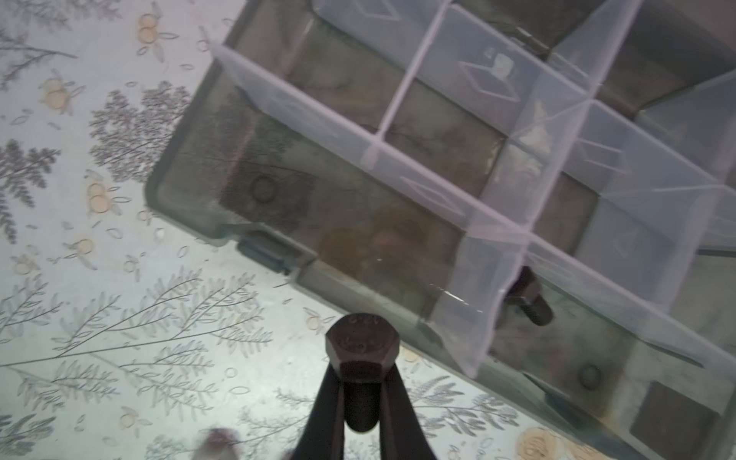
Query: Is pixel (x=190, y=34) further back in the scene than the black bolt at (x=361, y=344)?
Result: yes
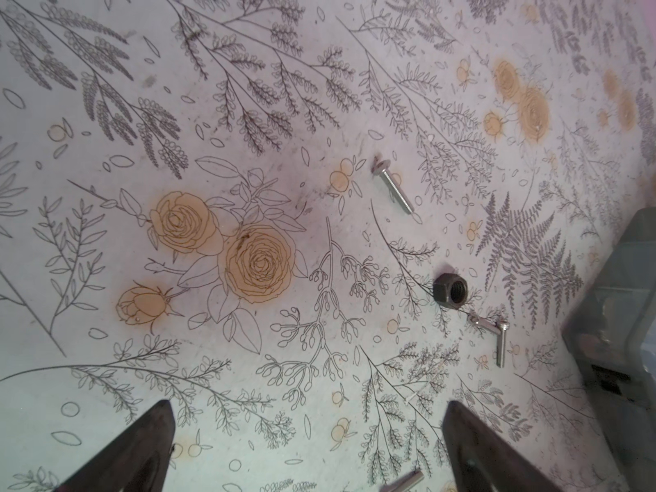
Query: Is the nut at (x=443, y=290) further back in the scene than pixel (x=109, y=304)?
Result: yes
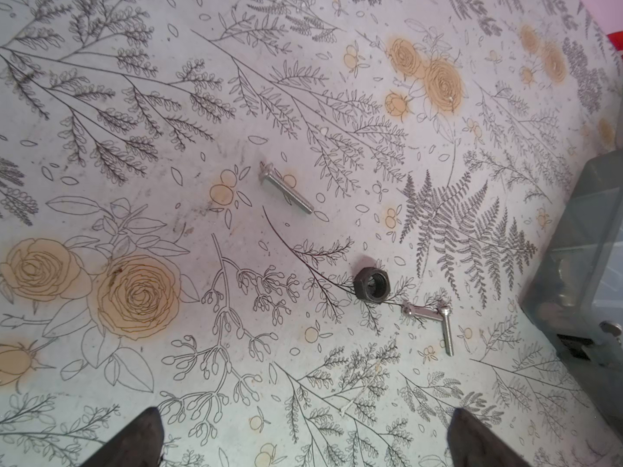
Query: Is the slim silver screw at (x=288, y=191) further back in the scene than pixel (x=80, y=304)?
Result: yes
